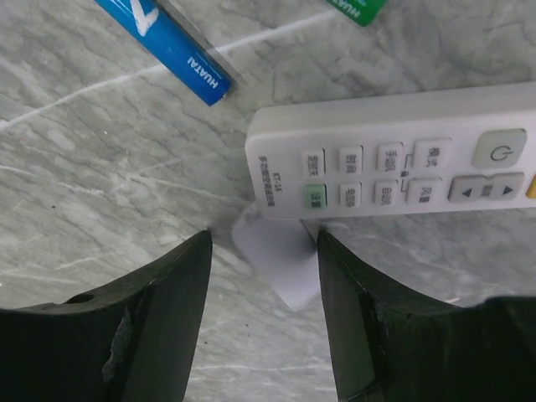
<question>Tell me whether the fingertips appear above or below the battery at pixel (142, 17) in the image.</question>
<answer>In the image, the fingertips are below the battery at pixel (142, 17).</answer>
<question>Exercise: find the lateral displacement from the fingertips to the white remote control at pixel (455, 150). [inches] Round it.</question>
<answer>2 inches to the right, approximately.</answer>
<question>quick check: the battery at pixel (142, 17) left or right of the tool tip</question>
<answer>Left, that's it.</answer>
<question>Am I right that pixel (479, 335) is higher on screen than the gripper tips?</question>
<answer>No.</answer>
